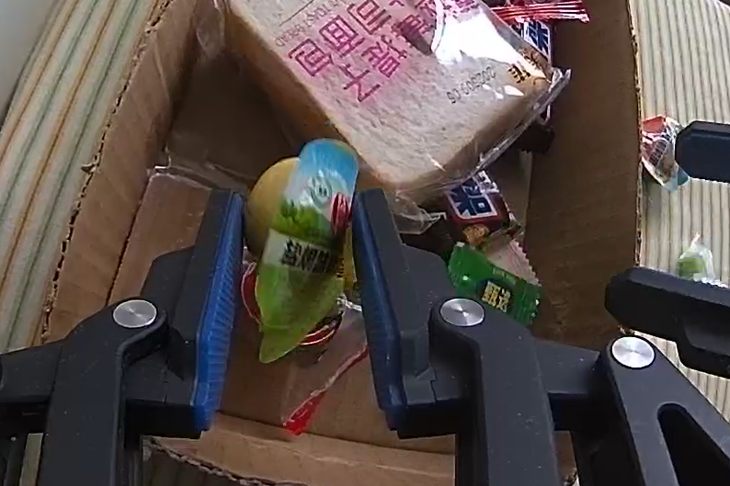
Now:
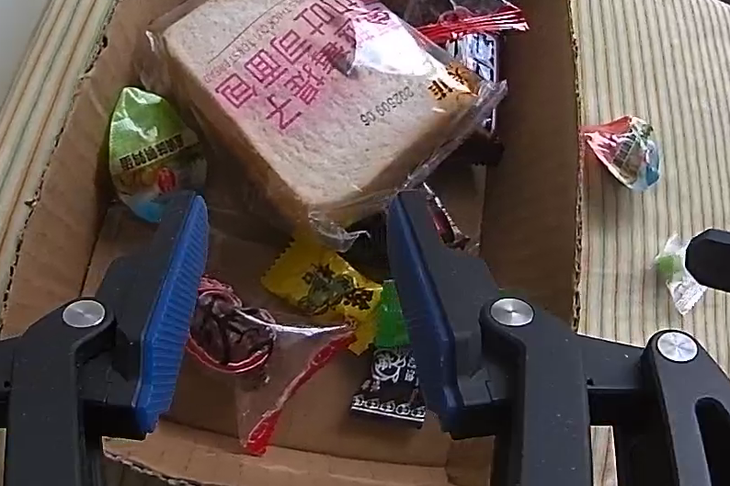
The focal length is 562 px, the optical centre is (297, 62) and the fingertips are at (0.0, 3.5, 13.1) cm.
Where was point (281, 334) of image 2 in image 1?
[347, 311]
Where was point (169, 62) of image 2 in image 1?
[230, 21]
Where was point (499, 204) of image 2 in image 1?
[547, 194]
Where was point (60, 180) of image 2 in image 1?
[118, 143]
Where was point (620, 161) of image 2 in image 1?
[655, 160]
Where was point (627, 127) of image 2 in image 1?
[661, 126]
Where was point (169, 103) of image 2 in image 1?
[227, 65]
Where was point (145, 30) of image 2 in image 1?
out of view
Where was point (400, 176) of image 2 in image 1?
[473, 158]
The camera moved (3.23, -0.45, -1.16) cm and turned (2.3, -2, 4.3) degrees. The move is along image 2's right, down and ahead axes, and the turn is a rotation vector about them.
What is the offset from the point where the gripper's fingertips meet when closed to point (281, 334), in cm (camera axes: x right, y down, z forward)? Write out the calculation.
In image 1: (347, 311)
Lens distortion: significant, but it mostly cancels in the depth
Without the rotation = (347, 311) rotated by (-2.3, 2, -4.3) degrees = (388, 334)
Parallax in x = 388 − 281 = 107 px
Pixels from centre = 388 − 297 = 91 px
Depth = (focal length × move right − pixels from centre × move ahead) ÷ parallax = (562 × 3.23 − 91 × (-1.16)) ÷ 107 = (1815.26 − (-105.56)) ÷ 107 = 1920.82 ÷ 107 = 18.0 cm
Right of the camera ≈ -0.6 cm
Down from the camera ≈ 9.5 cm
From the fingertips = (right, down, depth) − fingertips = (-0.6, 9.5, 18.0) − (0.0, 3.5, 13.1) = (-0.6, 6.0, 4.9) cm
Would the fingertips close on that exact spot? no
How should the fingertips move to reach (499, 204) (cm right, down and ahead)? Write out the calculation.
In image 1: (547, 194)
Lens distortion: too large to triangulate
Estimated depth ≈ 22.3 cm
Right of the camera ≈ 8.6 cm
Down from the camera ≈ 6.1 cm
From the fingertips = (right, down, depth) − fingertips = (8.6, 6.1, 22.3) − (0.0, 3.5, 13.1) = (8.6, 2.6, 9.2) cm
Would the fingertips close on that exact spot? no
